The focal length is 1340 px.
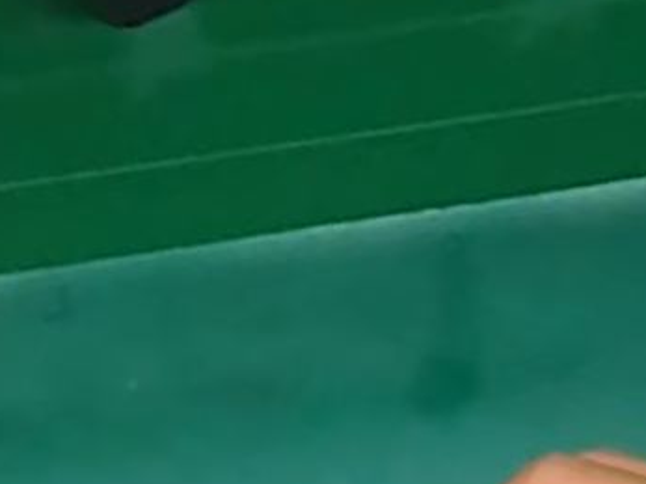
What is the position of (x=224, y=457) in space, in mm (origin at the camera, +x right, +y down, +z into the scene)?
(-25, 54, 334)

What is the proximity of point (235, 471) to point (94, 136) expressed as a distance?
11.4 centimetres

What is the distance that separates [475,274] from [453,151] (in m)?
0.043

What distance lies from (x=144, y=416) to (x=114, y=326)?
27 mm

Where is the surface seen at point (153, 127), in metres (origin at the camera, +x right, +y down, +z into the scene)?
(-0.050, -0.033, 0.390)

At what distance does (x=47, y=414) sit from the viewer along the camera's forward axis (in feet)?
1.112

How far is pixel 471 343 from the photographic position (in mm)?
347

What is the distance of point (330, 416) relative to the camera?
33.8 cm

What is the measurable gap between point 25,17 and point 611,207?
7.36 inches

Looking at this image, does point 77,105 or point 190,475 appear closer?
point 190,475

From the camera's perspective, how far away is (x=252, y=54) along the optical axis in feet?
1.333

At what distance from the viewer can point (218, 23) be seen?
41.2 cm

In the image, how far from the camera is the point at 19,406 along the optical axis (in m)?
0.341

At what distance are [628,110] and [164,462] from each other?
0.167 metres

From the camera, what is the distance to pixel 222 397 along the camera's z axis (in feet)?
1.112

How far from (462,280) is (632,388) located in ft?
0.168

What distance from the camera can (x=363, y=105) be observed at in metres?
0.395

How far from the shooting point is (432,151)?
38.2cm

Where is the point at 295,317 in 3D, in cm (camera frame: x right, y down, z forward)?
(-0.7, 2.0, 34.9)

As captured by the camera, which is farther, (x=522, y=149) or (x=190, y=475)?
(x=522, y=149)
